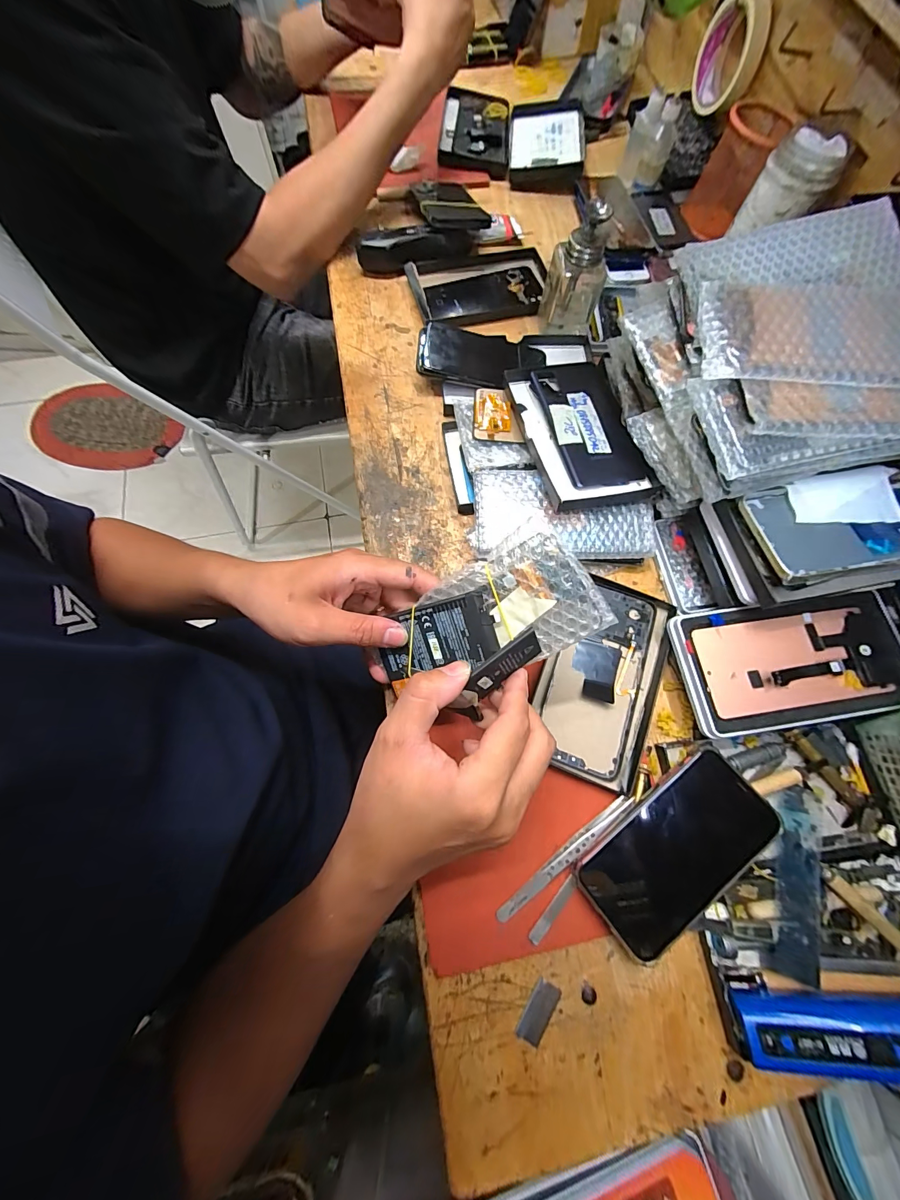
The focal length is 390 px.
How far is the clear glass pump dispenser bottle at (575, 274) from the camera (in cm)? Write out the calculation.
Opposite edges: (595, 197), (563, 335)
Physical size across the view ≈ 15.7 cm
Size in pixels = √((595 - 563)² + (335 - 197)²) = 142 px
Depth = focal length · physical size / size in pixels = 390 · 15.7 / 142 = 43.1 cm
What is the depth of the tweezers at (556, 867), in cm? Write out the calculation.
Opposite edges: (500, 922), (626, 798)
Physical size across the view ≈ 13.6 cm
Size in pixels = √((626 - 500)² + (922 - 798)²) = 177 px
Depth = focal length · physical size / size in pixels = 390 · 13.6 / 177 = 30.0 cm
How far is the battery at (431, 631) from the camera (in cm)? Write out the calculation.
Opposite edges: (378, 653), (496, 633)
Physical size across the view ≈ 8.6 cm
Size in pixels = √((496 - 378)² + (653 - 633)²) = 120 px
Depth = focal length · physical size / size in pixels = 390 · 8.6 / 120 = 27.9 cm
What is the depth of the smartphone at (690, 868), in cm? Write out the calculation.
Opposite edges: (605, 925), (748, 782)
Physical size across the view ≈ 15.1 cm
Size in pixels = √((748 - 605)² + (925 - 782)²) = 202 px
Depth = focal length · physical size / size in pixels = 390 · 15.1 / 202 = 29.2 cm
